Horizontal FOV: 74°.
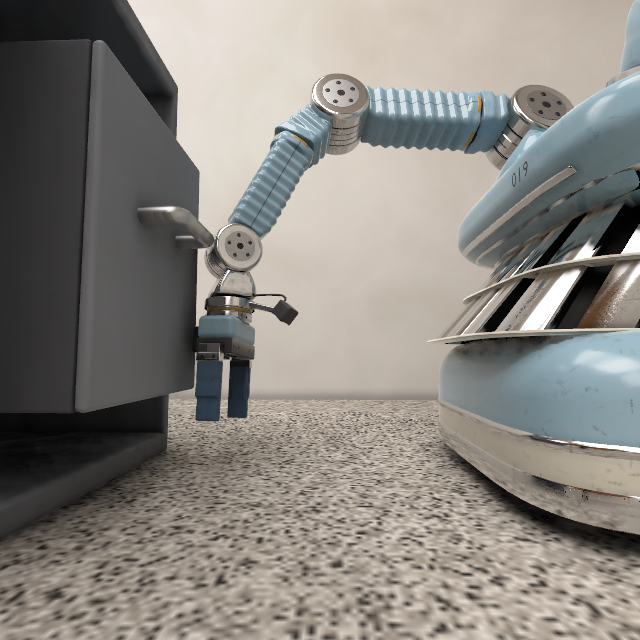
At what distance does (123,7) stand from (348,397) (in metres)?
1.16

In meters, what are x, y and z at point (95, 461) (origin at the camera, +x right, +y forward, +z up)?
(-0.249, 0.465, -0.157)

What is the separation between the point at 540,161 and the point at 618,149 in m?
0.08

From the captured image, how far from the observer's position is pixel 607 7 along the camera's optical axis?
1509mm

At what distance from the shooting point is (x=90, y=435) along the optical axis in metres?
0.62

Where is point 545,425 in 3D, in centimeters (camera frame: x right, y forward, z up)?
(18.5, 34.5, -8.7)

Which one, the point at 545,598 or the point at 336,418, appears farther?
the point at 336,418

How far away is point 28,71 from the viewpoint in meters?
0.36

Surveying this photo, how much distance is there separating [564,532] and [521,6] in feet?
6.03

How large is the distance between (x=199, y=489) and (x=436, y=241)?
4.007 feet

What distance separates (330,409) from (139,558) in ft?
2.87

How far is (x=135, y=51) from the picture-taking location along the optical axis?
1.923ft

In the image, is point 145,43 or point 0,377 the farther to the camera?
point 145,43

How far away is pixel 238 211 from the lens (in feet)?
1.96

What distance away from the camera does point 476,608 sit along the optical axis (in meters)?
0.24

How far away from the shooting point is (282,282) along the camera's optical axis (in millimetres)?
1465

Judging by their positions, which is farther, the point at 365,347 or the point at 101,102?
the point at 365,347

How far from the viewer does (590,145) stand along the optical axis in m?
0.35

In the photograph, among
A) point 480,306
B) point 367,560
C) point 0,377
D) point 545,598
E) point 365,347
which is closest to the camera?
point 545,598

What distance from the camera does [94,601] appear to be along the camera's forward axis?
25.0cm

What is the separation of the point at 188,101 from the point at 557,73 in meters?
1.33

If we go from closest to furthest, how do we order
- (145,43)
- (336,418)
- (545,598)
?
(545,598), (145,43), (336,418)

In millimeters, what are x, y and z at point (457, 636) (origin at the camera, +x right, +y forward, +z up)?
(71, 218, -164)
